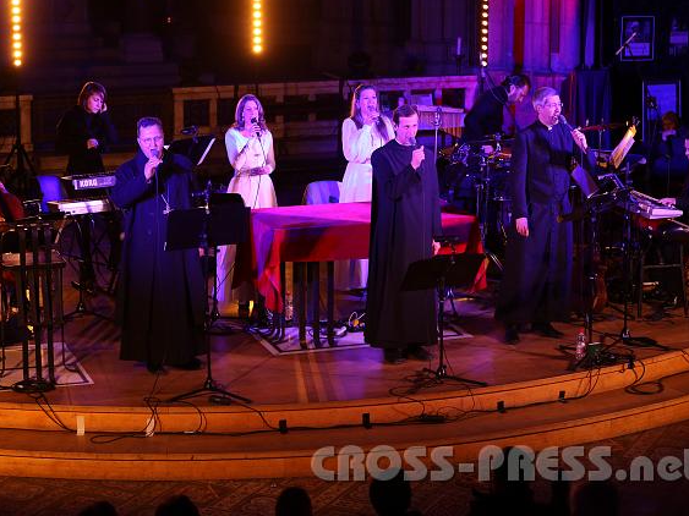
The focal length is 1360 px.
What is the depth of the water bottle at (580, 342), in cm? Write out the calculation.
Endpoints: (582, 328), (579, 359)
Actual size ~ 22.5 cm
Size in pixels = sqrt((582 - 579)**2 + (359 - 328)**2) = 31 px
Depth = focal length * actual size / size in pixels = 1360 * 22.5 / 31 = 987.1 cm
